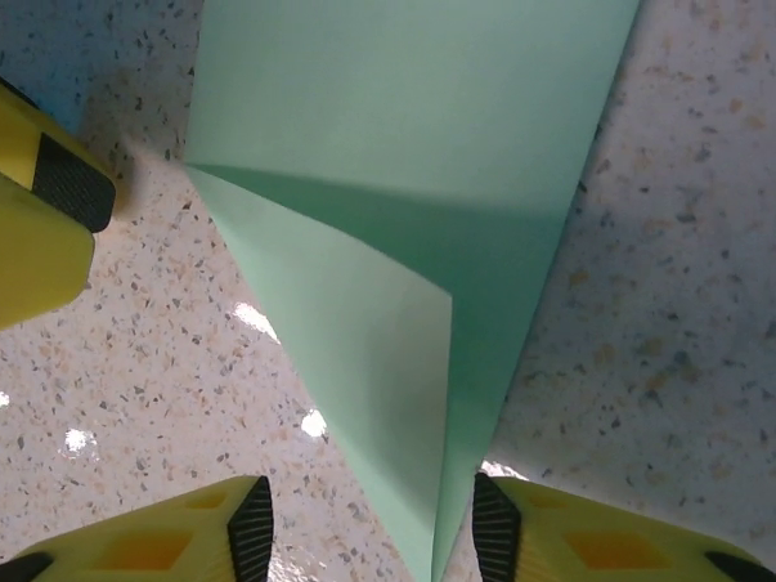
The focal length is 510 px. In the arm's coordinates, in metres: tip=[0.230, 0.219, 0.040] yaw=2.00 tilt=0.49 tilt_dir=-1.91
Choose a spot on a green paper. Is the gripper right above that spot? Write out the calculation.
Green paper: at (408, 135)
Where the gripper would land: (422, 438)
Offset right in the image ≈ -0.002 m
Offset up in the image ≈ 0.072 m
Image right, in the arm's axes = (cos(yaw), sin(yaw)) = (cos(2.00), sin(2.00)) = (-0.416, 0.909)
Image up, in the arm's axes = (-sin(yaw), cos(yaw)) = (-0.909, -0.416)
Move = offset right × image right + offset up × image up = -0.002 × (-0.416, 0.909) + 0.072 × (-0.909, -0.416) = (-0.065, -0.032) m
Target = tip + move = (0.230, 0.219) + (-0.065, -0.032) = (0.165, 0.187) m
Length of the move = √((-0.065)² + (-0.032)²) = 0.072 m
Lined up (within 0.02 m)? 0.072 ≥ 0.02, so no
